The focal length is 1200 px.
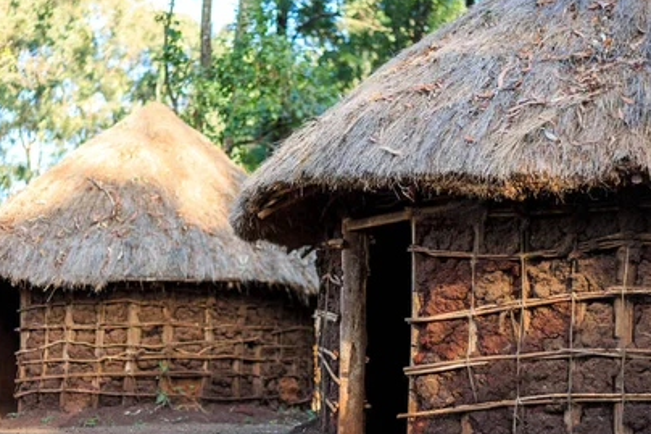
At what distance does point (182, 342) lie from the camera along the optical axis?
14760 mm

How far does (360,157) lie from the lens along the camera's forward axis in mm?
8232

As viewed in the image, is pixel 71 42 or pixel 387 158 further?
pixel 71 42

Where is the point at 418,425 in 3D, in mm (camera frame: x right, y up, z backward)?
(636, -1427, -8258)

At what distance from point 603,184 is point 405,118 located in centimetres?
160

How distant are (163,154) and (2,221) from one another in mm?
2464

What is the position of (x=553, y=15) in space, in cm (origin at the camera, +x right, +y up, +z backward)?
(166, 146, -889)

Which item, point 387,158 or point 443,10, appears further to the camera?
point 443,10

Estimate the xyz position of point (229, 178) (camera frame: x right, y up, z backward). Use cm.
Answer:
(-136, 55, -1700)

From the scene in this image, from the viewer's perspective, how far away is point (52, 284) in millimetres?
14195

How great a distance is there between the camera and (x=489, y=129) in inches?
312

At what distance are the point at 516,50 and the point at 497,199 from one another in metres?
1.39

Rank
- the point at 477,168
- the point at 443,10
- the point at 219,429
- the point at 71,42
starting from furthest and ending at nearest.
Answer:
1. the point at 71,42
2. the point at 443,10
3. the point at 219,429
4. the point at 477,168

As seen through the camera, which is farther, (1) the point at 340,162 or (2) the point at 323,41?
(2) the point at 323,41

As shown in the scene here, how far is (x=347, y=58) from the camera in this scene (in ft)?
71.0

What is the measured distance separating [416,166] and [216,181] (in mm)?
8938

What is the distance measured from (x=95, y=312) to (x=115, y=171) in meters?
2.20

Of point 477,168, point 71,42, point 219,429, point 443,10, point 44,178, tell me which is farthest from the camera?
point 71,42

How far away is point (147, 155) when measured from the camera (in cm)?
1637

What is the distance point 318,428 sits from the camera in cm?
1070

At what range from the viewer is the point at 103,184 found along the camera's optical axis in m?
15.7

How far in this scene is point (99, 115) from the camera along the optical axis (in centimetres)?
3468

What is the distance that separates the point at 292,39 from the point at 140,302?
8.83 m
